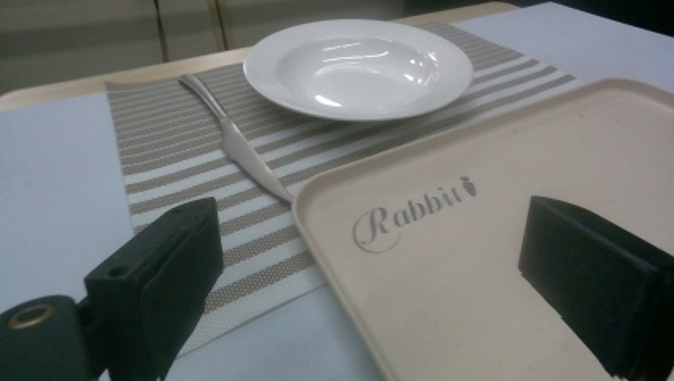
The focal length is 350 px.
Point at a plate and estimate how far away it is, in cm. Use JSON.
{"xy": [340, 69], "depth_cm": 36.7}
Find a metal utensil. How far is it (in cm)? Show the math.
Location: (237, 146)
Endpoints: (222, 149), (242, 133)
Span in pixels = sqrt((242 - 222)^2 + (149 - 133)^2) = 26 px
Physical span ≈ 2.1 cm
Depth = focal length * physical span / span in pixels = 350 * 2.1 / 26 = 28.3 cm
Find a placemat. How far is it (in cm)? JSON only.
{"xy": [178, 170], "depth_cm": 25.5}
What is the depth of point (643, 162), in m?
0.27
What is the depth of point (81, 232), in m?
0.21
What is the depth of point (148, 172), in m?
0.25
